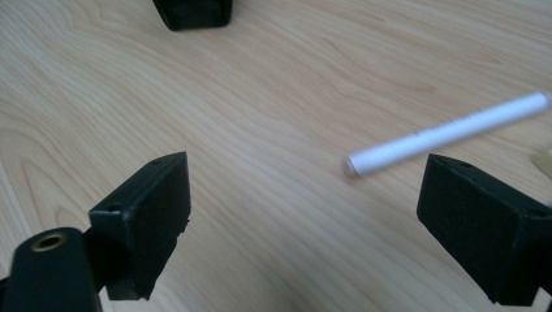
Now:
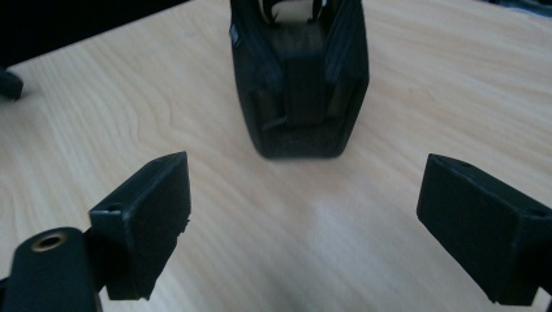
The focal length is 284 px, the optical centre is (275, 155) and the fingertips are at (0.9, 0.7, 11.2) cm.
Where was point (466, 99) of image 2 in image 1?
out of view
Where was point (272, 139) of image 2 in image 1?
[176, 16]
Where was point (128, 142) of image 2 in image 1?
[66, 30]
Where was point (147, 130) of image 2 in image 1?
[81, 21]
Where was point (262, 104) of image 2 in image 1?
out of view
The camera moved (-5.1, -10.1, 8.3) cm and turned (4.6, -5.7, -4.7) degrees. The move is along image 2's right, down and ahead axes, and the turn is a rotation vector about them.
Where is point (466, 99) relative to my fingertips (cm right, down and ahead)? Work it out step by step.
In image 1: out of view, so can't triangulate
Estimated depth: about 21.6 cm
Right of the camera: about 14.7 cm
Down from the camera: about -4.3 cm
Offset = (right, down, depth) - fingertips = (14.7, -4.3, 21.6) - (0.9, 0.7, 11.2) = (13.8, -5.0, 10.4) cm
Is that point where the fingertips would close? no
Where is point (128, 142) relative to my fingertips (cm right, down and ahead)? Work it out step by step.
In image 1: (66, 30)
Lens distortion: small
With the camera's turn undone = (66, 30) rotated by (-4.6, 5.7, 4.7) degrees = (121, 49)
Shift in y = 49 - 142 = -93 px
Pixels from centre = 49 - 155 = -106 px
Depth = (focal length * move down - pixels from centre * move ahead) / shift = (284 * (-10.1) - (-106) * 8.3) / (-93) = (-2868.4 - (-879.8)) / (-93) = -1988.6 / (-93) = 21.4 cm
Right of the camera = (x - centre x) * depth / focal length = (128 - 275) * 21.4 / 284 = -11.1 cm
Down from the camera = (y - centre y) * depth / focal length = (142 - 155) * 21.4 / 284 = -1.0 cm
Offset = (right, down, depth) - fingertips = (-11.1, -1.0, 21.4) - (0.9, 0.7, 11.2) = (-12.0, -1.7, 10.2) cm
Is that point where the fingertips would close? no
